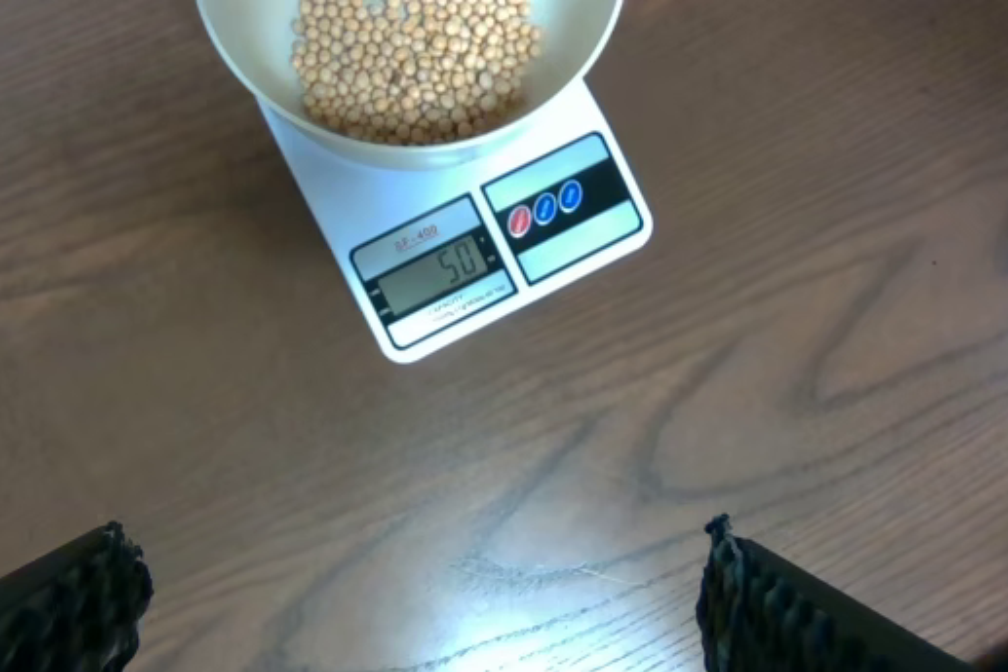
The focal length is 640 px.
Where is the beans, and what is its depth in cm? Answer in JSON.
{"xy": [416, 61], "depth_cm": 29.1}
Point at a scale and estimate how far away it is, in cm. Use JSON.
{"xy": [581, 242], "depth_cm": 31.7}
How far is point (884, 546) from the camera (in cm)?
32.1
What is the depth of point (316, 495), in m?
0.318
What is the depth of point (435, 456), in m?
0.321
